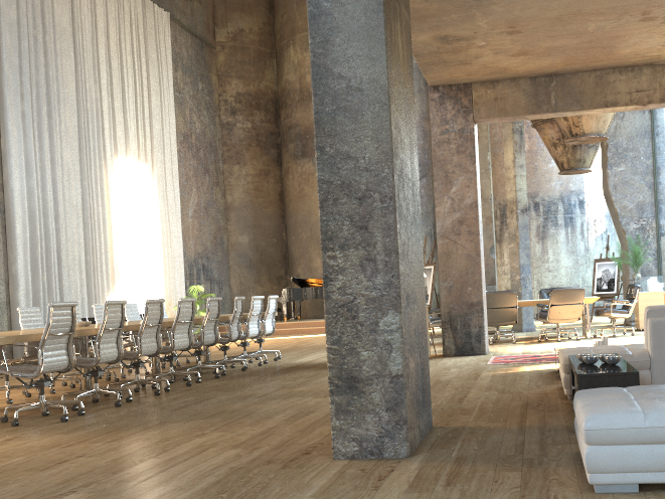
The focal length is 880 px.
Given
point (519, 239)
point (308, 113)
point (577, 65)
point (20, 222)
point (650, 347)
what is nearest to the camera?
point (650, 347)

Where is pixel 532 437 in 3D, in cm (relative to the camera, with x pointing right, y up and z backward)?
(123, -115, -531)

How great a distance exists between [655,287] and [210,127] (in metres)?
14.0

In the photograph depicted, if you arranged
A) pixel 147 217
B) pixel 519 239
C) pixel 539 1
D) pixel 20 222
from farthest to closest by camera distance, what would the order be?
pixel 147 217
pixel 519 239
pixel 20 222
pixel 539 1

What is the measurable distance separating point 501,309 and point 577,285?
1162 centimetres

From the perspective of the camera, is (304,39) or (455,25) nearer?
(455,25)

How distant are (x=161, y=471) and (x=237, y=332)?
7481 mm

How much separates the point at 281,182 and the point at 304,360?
16.1m

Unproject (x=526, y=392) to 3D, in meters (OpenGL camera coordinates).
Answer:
(1.70, -1.25, -7.60)

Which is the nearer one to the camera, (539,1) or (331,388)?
(331,388)

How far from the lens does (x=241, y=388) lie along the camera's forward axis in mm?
9551

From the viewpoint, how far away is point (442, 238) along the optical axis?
12.6 metres

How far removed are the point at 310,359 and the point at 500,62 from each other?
523 centimetres

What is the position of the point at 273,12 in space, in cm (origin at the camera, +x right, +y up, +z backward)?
(-188, 760, -2937)

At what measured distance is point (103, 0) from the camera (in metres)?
20.5

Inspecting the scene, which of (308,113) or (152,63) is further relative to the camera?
(308,113)

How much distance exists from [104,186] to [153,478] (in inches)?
616

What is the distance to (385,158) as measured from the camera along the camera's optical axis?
4988mm

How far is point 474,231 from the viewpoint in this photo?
41.0 feet

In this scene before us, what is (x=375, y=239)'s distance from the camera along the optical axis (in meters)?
4.98

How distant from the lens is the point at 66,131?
18410mm

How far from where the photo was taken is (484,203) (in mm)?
19362

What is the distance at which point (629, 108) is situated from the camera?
12.2 meters
